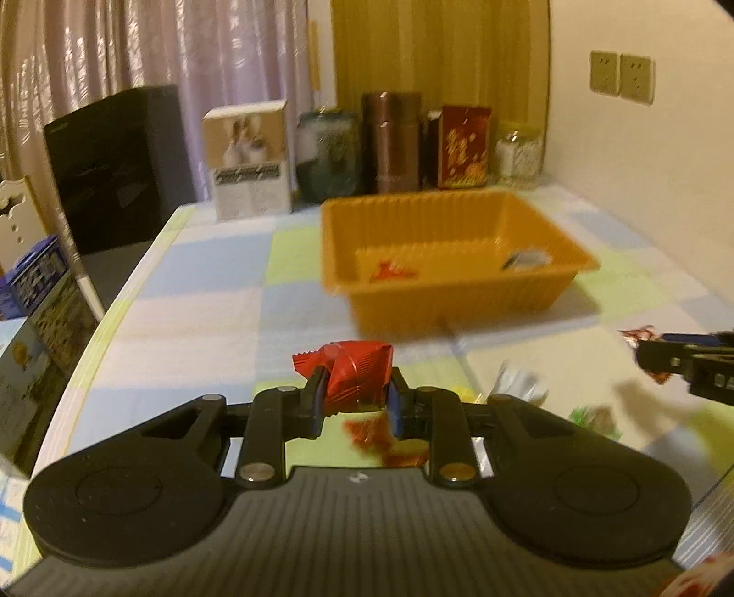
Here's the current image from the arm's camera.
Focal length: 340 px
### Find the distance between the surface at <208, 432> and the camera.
Approx. 2.9 inches.

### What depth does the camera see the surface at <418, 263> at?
Approx. 16.5 inches.

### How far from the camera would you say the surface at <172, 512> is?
Approx. 1.7 inches.

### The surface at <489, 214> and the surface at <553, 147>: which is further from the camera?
The surface at <553, 147>.

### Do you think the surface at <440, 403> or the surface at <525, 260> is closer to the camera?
The surface at <440, 403>.

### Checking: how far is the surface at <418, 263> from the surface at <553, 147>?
Approx. 22.3 inches.

